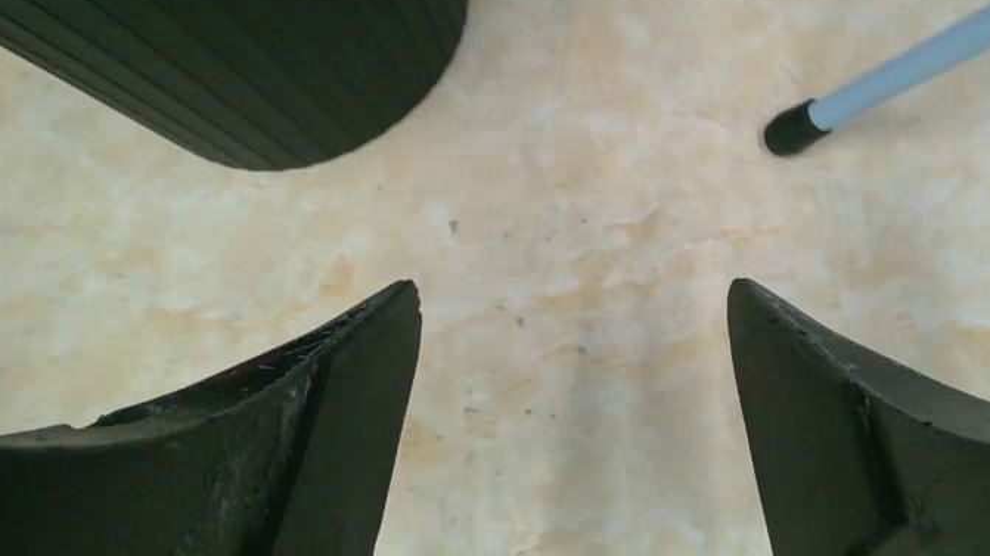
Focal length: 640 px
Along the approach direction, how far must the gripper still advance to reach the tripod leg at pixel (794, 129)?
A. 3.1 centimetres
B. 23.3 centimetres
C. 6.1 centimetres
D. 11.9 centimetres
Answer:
D. 11.9 centimetres
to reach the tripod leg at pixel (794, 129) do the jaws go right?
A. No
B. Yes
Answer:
B. Yes
